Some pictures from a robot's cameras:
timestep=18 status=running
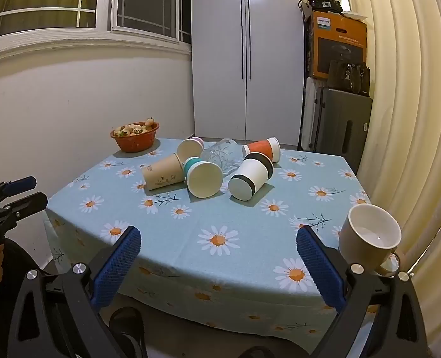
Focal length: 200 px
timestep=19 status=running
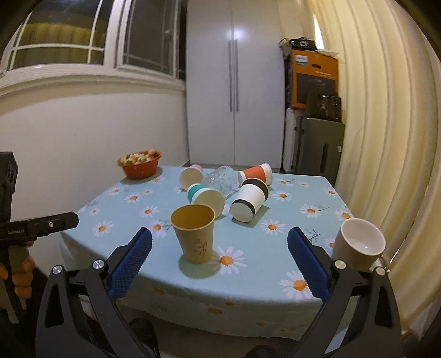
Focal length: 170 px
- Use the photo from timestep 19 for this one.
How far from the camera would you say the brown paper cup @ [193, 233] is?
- 22.7 cm
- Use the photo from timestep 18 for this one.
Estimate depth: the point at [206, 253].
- 27.6 cm
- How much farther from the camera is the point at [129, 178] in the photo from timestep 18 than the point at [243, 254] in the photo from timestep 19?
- 18.9 cm
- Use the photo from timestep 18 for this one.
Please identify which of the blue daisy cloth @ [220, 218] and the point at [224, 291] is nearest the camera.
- the point at [224, 291]
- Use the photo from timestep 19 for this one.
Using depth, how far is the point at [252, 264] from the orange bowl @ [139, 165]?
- 48.9 cm
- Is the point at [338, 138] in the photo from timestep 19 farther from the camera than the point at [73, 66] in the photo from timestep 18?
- yep
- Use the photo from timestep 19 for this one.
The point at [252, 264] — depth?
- 26.0 cm
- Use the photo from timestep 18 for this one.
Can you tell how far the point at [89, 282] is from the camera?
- 5.8 cm
